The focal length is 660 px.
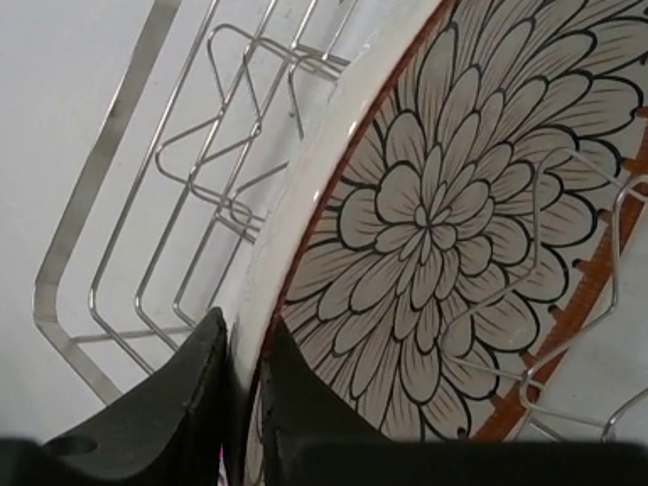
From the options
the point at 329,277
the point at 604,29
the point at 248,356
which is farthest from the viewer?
the point at 604,29

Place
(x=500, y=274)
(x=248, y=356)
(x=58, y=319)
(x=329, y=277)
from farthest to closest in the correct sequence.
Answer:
1. (x=58, y=319)
2. (x=500, y=274)
3. (x=329, y=277)
4. (x=248, y=356)

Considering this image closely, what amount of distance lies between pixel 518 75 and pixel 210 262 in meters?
0.266

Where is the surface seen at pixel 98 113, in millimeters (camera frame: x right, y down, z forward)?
(-180, -103, 517)

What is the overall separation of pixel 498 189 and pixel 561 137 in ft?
0.092

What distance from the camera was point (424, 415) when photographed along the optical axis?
0.715 feet

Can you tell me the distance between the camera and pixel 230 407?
117 millimetres

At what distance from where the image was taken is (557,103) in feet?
0.700

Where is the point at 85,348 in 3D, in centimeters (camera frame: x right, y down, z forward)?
(-17.7, 7.8, 47.7)

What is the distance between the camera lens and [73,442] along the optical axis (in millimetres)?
74

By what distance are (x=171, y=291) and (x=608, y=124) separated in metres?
0.297

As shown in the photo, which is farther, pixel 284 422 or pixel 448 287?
pixel 448 287

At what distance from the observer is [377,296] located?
0.615 ft

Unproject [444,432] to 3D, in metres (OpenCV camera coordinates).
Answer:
(0.040, 0.064, 0.225)

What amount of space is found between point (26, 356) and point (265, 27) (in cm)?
32.2

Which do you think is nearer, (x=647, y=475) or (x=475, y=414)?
(x=647, y=475)

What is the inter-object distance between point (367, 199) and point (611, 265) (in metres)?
0.132

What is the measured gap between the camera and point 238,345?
0.387 feet

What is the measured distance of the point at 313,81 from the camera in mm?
398

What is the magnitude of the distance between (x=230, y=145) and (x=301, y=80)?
0.064 m

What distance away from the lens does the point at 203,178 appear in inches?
17.27

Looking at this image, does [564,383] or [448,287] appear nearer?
[448,287]

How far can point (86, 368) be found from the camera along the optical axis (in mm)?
471
